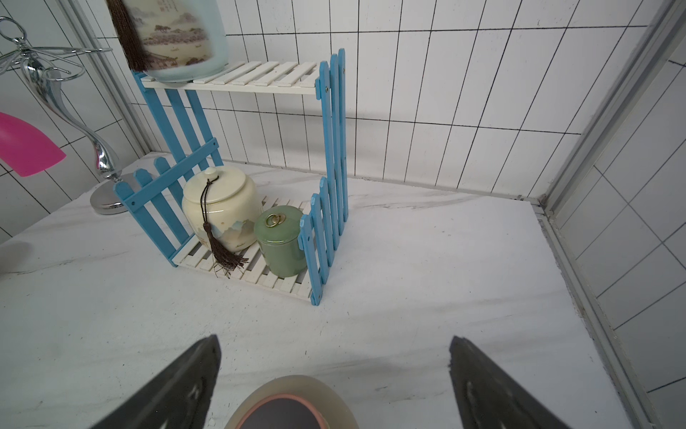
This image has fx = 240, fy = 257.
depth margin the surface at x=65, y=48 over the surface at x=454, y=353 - 20.5 inches
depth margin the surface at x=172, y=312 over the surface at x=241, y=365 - 2.4 inches
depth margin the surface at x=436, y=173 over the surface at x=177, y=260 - 5.9 inches
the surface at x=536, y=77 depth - 16.5 inches
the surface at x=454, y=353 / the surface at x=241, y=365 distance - 12.8 inches
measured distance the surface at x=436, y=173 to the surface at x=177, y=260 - 23.2 inches
